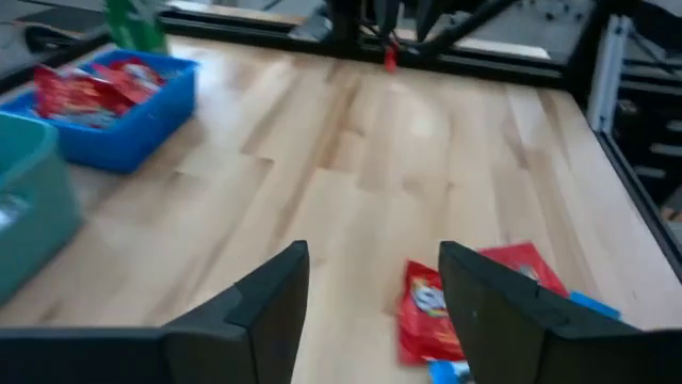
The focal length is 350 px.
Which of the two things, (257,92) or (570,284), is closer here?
(570,284)

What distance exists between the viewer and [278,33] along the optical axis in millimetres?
570

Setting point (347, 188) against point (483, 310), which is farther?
point (347, 188)

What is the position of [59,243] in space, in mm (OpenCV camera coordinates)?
(-213, 36, 255)

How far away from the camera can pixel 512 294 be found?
7.0cm

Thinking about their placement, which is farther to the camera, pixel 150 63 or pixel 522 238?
pixel 150 63

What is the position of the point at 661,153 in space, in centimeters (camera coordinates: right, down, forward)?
(49.5, -6.6, 53.2)

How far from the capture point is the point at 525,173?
14.34 inches

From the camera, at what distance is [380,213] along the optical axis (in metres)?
0.310

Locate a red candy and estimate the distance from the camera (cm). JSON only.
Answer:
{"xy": [433, 309], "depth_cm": 22.6}

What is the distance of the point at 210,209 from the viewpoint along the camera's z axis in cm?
30.1

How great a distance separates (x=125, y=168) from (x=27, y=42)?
35.6 centimetres

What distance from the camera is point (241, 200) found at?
312 millimetres

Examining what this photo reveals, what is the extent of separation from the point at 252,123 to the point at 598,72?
457 millimetres

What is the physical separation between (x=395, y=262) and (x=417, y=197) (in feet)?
0.263

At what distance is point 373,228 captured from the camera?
0.973ft

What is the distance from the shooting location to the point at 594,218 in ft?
1.052

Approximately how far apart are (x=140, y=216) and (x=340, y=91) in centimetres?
29.5
